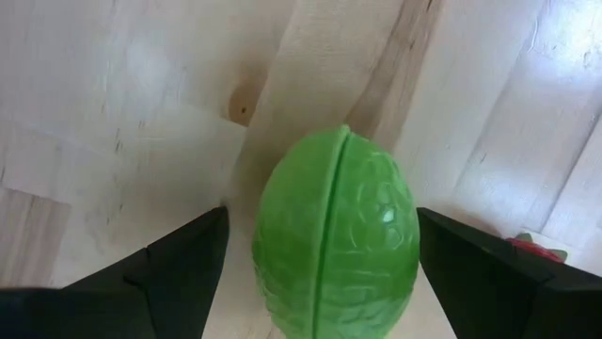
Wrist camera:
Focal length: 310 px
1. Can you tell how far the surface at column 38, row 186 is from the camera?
About 95 millimetres
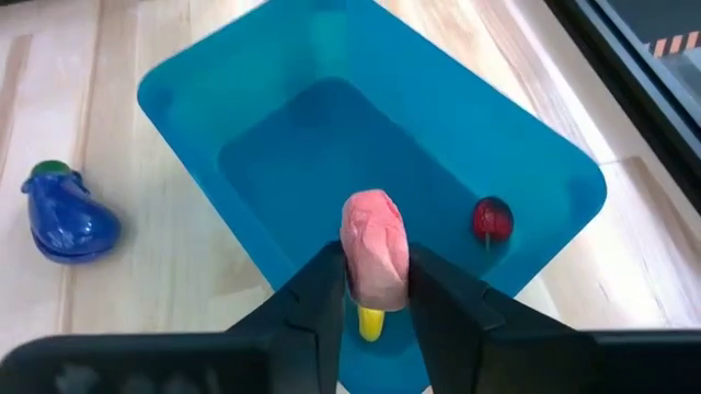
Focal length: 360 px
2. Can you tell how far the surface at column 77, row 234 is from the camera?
About 186 millimetres
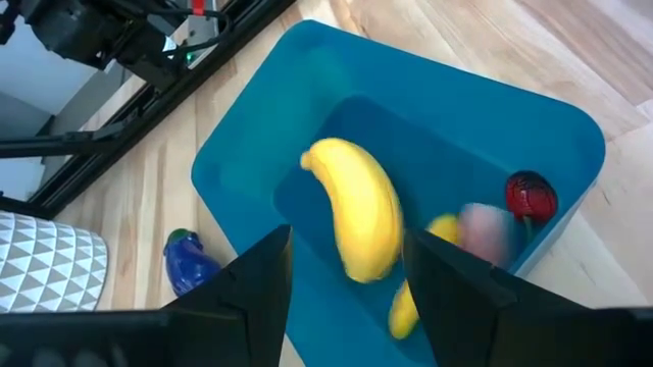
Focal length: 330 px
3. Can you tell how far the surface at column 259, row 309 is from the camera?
About 67 millimetres
